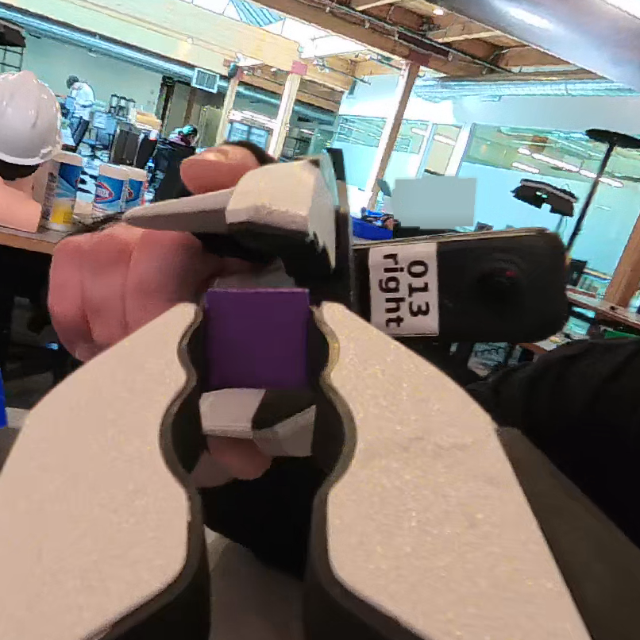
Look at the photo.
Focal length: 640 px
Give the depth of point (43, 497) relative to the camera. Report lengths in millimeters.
77
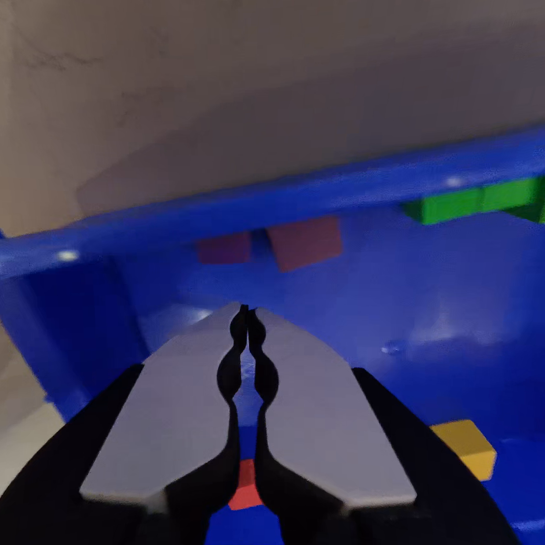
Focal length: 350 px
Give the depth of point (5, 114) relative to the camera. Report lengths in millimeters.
134
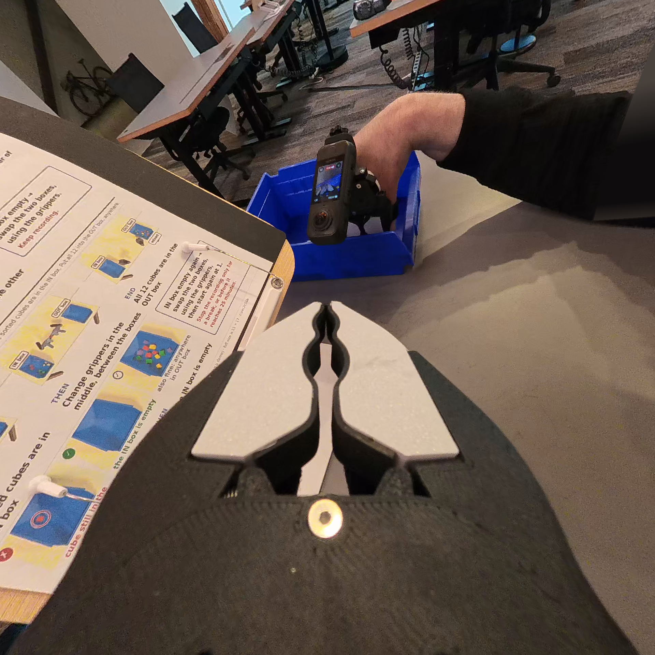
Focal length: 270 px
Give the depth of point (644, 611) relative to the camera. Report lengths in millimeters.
206
